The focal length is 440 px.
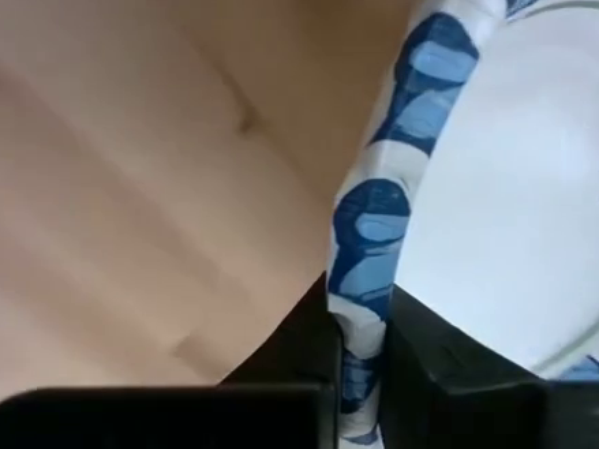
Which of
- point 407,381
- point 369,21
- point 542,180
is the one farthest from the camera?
point 542,180

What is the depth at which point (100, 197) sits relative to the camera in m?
0.16

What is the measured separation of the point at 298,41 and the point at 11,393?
7.86 inches

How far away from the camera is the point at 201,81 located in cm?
14.0

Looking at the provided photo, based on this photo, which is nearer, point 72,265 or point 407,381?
point 407,381

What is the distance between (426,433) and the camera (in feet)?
0.21

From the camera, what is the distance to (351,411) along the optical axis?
0.08 meters

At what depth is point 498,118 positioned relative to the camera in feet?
0.47

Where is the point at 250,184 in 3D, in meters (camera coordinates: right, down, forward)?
(-0.017, -0.014, 0.156)

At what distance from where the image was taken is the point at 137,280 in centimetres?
17.6

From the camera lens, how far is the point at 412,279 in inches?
6.06

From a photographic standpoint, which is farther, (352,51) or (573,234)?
(573,234)

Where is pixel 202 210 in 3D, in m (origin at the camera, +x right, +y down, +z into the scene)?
(-0.035, -0.005, 0.161)

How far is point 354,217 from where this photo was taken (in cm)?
7.6

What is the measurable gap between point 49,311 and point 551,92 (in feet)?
0.68

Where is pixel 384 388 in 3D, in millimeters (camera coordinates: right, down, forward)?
(16, 31, 83)

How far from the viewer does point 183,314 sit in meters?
0.18

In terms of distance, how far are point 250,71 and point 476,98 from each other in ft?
0.23

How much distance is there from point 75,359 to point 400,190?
17.8 centimetres

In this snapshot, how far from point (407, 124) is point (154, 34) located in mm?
95

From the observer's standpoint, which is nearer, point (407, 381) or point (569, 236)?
point (407, 381)

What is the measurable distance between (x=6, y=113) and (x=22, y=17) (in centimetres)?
3.2

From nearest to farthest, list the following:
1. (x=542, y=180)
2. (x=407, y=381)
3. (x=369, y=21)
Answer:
1. (x=407, y=381)
2. (x=369, y=21)
3. (x=542, y=180)
